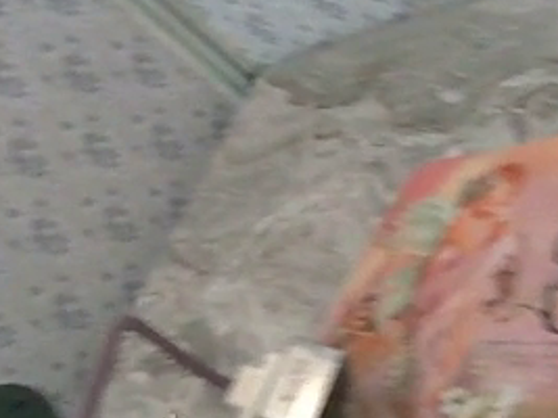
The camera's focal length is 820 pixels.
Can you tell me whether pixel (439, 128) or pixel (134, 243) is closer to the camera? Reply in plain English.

For pixel (439, 128) versus pixel (134, 243), closer to the camera is pixel (439, 128).

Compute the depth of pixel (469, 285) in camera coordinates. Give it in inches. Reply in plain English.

Relative to the camera, pixel (469, 285) sits at a depth of 15.0 inches.

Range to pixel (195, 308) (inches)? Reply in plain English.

Along the camera's viewing axis, pixel (195, 308) is 29.4 inches out.

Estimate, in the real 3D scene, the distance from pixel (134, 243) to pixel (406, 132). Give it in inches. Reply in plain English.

Taking depth into account, pixel (134, 243) and pixel (406, 132) are 14.8 inches apart.

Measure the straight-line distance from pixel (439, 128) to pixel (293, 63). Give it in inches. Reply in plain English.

Pixel (439, 128) and pixel (293, 63) sit about 11.9 inches from each other.

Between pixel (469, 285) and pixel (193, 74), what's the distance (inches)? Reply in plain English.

The actual distance between pixel (469, 285) and pixel (193, 74) is close to 25.8 inches.

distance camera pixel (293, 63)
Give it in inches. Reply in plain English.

The camera depth at pixel (293, 63) is 35.5 inches.

